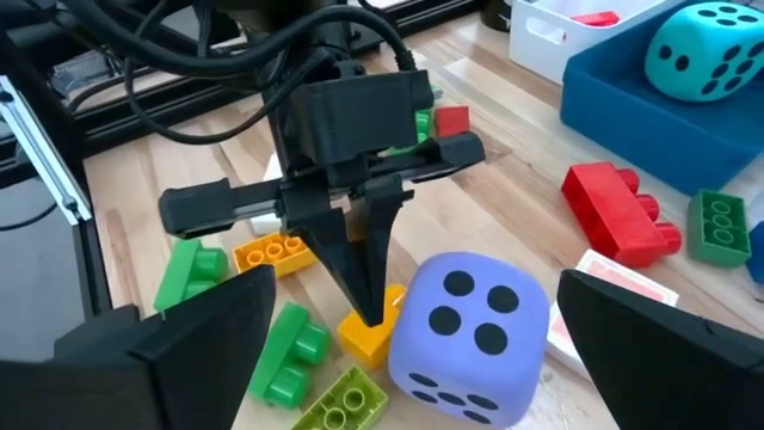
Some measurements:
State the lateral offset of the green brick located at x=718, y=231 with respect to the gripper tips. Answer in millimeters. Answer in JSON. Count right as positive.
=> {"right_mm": 258}
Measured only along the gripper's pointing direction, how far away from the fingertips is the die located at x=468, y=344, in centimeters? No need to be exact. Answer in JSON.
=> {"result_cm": 7}
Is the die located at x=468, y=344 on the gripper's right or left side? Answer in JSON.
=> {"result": "right"}
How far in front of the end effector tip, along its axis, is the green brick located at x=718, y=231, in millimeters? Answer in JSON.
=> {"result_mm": 191}
